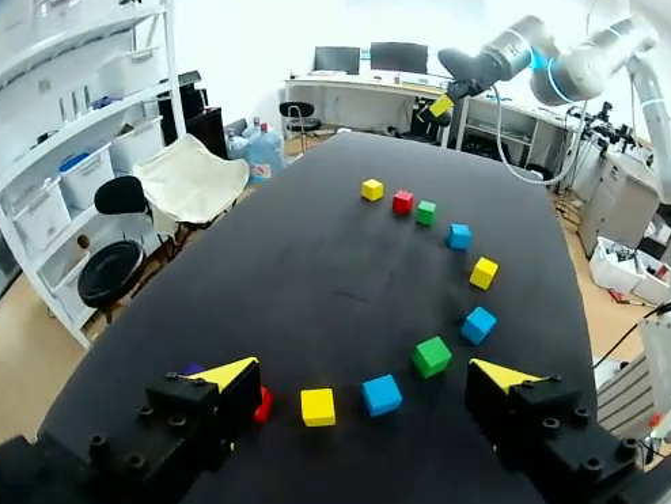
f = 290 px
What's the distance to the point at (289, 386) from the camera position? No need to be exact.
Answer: 28 cm.
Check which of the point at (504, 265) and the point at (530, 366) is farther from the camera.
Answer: The point at (504, 265).
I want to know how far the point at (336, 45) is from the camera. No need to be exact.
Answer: 278 cm.
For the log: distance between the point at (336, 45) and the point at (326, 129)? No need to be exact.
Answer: 110 cm.
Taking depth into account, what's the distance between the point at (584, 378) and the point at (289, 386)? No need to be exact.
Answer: 38 cm.
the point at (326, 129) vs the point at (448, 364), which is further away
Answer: The point at (326, 129).
